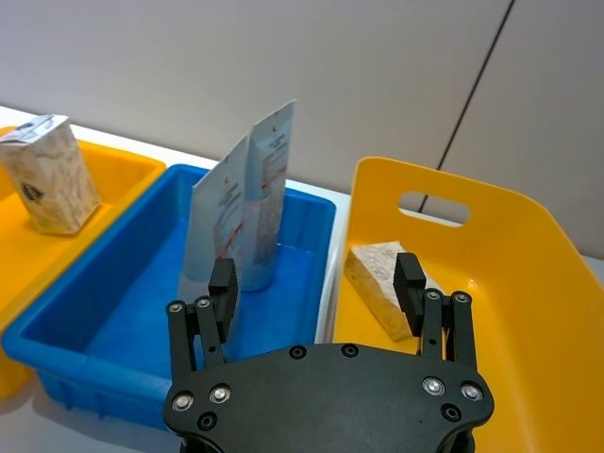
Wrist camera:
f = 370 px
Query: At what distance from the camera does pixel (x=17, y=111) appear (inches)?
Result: 22.7 inches
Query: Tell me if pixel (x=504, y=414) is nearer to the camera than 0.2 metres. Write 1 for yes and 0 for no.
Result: 0
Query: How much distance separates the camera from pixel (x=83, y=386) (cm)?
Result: 19.4 centimetres
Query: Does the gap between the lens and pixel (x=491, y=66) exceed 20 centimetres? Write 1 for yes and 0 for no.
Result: 1
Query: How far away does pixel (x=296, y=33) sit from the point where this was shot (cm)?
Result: 45.3 centimetres
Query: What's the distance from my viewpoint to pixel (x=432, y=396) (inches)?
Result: 4.0 inches
